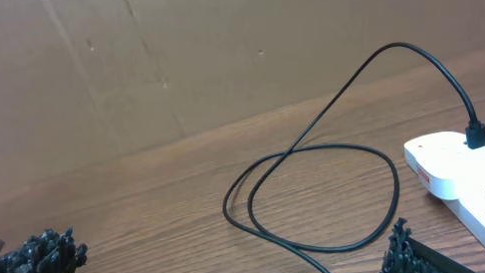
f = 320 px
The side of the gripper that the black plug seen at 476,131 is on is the right.
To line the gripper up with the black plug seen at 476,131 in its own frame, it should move 20.4 cm to the right and 4.0 cm down.
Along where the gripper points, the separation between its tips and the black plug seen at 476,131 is 17.3 cm.
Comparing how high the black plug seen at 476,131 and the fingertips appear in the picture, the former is higher.
